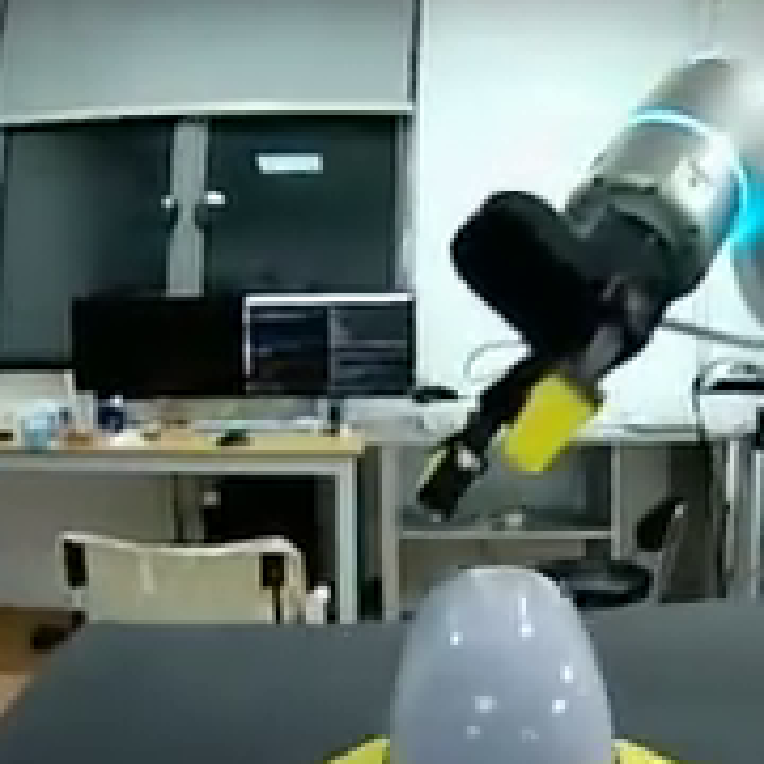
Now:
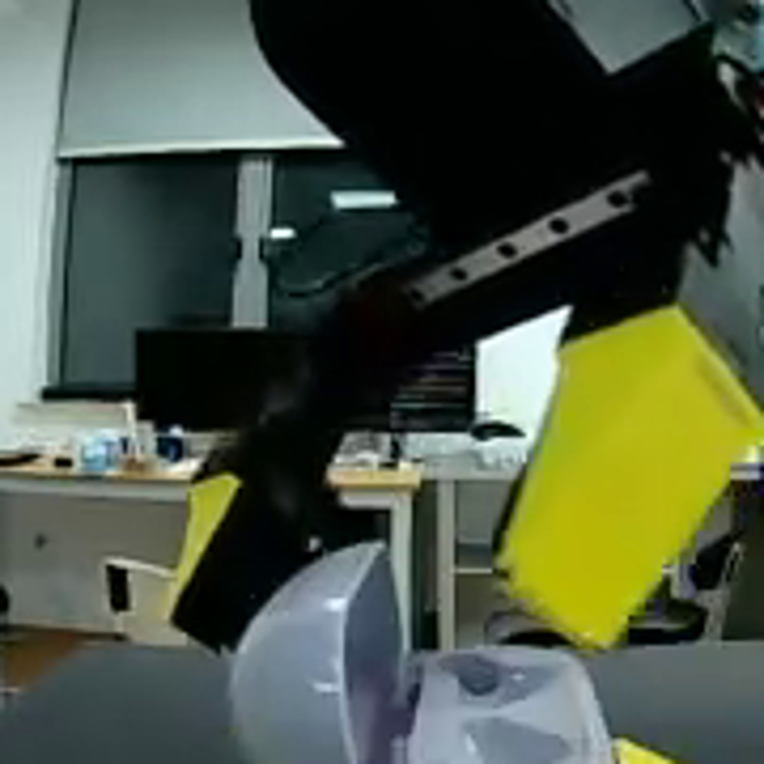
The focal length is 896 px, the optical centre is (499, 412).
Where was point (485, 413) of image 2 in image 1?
[425, 378]
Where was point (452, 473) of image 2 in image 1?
[394, 438]
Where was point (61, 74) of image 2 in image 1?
out of view
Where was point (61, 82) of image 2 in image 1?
out of view
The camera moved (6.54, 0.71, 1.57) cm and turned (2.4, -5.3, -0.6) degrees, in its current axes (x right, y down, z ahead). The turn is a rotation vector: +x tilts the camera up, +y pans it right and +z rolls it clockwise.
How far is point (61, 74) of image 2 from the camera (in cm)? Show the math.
Match in image 1: out of view, so can't triangulate
Depth by eye ≈ 291.0 cm
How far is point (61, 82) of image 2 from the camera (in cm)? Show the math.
Match in image 1: out of view, so can't triangulate
Depth by eye ≈ 291.9 cm
